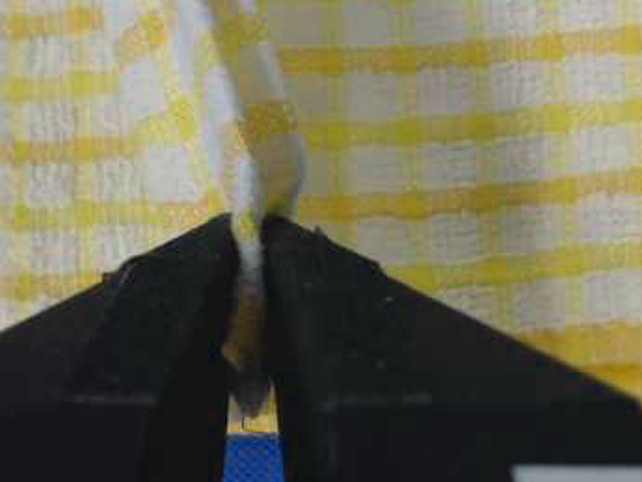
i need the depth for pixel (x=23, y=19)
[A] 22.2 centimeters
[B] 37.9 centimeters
[A]

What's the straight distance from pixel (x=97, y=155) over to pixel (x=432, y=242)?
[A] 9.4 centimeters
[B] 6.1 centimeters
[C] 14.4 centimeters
[B]

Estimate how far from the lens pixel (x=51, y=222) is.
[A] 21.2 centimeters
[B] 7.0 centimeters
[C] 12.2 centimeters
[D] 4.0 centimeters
[A]

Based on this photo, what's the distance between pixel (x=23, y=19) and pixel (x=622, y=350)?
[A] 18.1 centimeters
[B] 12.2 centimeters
[B]

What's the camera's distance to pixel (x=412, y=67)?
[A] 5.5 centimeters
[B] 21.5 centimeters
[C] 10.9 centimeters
[B]

